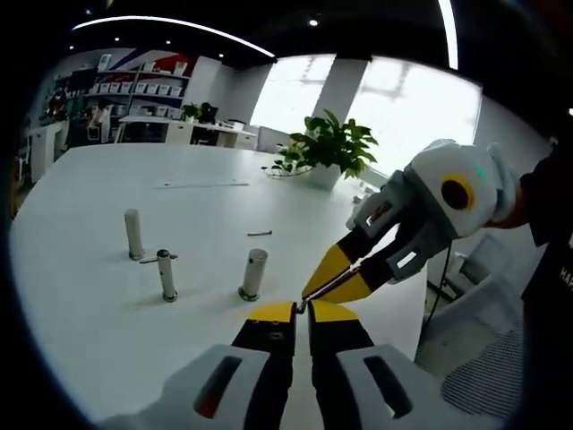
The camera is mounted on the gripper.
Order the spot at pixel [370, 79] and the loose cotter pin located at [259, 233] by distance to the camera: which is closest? the loose cotter pin located at [259, 233]
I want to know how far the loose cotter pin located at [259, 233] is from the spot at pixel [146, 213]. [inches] 8.7 inches
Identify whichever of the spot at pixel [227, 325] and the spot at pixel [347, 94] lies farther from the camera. the spot at pixel [347, 94]
